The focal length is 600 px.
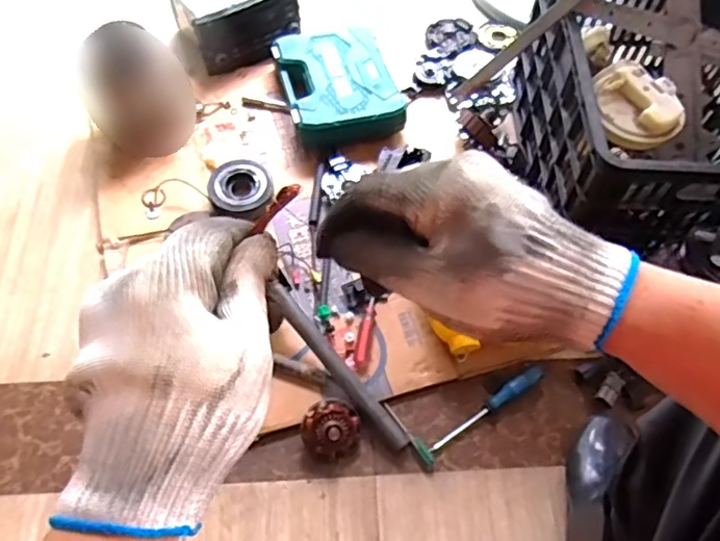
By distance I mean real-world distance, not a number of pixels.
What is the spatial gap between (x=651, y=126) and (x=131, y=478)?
75.4 cm

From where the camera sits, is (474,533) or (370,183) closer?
(370,183)

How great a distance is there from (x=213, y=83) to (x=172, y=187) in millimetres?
264

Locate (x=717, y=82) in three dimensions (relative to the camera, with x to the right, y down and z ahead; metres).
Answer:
(0.622, -0.327, 1.036)

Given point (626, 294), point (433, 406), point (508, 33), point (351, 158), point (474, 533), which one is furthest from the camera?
point (508, 33)

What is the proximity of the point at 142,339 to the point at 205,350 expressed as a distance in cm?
2.4

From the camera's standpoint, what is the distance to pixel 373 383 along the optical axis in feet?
2.765

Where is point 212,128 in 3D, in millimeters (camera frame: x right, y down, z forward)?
(-268, -258, 1083)

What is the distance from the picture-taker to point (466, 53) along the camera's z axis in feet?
3.811

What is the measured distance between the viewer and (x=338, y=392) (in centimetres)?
82.8

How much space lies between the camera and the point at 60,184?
1028mm

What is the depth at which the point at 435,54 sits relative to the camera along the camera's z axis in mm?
1157

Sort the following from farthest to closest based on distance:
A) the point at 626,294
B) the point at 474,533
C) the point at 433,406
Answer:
the point at 433,406 → the point at 474,533 → the point at 626,294

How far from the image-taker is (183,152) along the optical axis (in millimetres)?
1056

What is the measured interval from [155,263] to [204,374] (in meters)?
0.050

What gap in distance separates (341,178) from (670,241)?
51.0 cm

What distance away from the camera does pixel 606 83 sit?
79.3cm

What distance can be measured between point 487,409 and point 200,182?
59.1 cm

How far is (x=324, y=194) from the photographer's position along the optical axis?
99.0 cm

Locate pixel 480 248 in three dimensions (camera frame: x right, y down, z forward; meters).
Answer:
(0.051, -0.009, 0.253)

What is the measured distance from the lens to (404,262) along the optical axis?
0.276 meters

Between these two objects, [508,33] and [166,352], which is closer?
[166,352]

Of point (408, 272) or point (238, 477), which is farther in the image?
point (238, 477)
